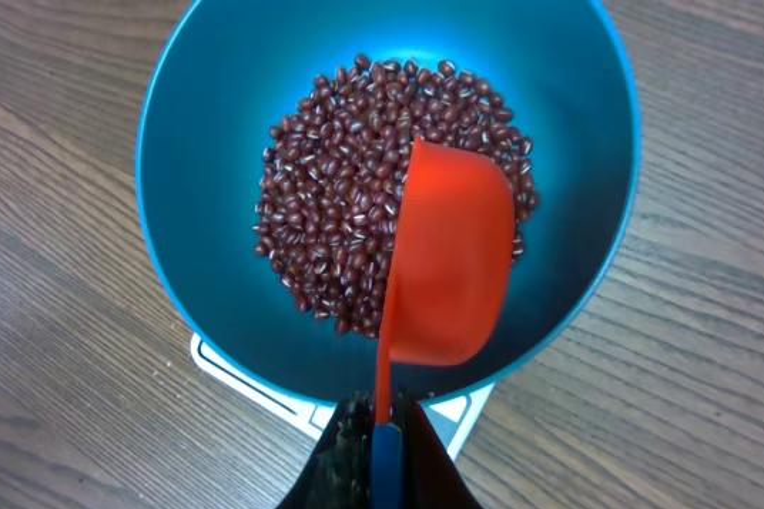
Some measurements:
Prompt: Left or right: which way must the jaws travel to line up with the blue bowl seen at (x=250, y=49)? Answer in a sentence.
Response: For alignment with the blue bowl seen at (x=250, y=49), the direction of travel is left.

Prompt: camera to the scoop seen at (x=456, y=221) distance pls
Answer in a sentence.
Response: The z-distance from the camera to the scoop seen at (x=456, y=221) is 108mm.

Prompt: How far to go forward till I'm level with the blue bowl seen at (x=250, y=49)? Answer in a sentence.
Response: Only counting the approach direction, the blue bowl seen at (x=250, y=49) is forward of the fingertip plane by 133mm.

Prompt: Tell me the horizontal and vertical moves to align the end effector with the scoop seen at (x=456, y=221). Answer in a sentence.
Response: In the wrist camera view, aligning the jaws with the scoop seen at (x=456, y=221) takes a move of 15mm to the right and 33mm up.

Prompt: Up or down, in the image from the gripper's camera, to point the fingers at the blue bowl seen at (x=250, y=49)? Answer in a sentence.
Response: For pointing at the blue bowl seen at (x=250, y=49), the required shift in the wrist image is up.

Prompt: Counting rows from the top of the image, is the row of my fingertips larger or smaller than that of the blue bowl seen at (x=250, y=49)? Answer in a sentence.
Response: The row number is larger for the fingertips.

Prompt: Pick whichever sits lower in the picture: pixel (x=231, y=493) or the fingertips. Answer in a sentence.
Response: In the picture, pixel (x=231, y=493) appears lower than the fingertips.

